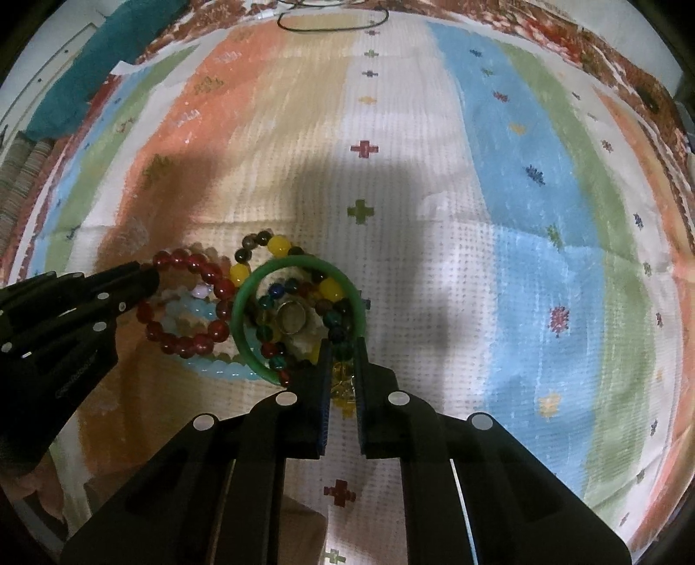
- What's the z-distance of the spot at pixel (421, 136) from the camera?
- 17.3 centimeters
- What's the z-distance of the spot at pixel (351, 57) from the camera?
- 21.0 centimeters
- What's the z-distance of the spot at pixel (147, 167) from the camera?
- 18.4 centimeters
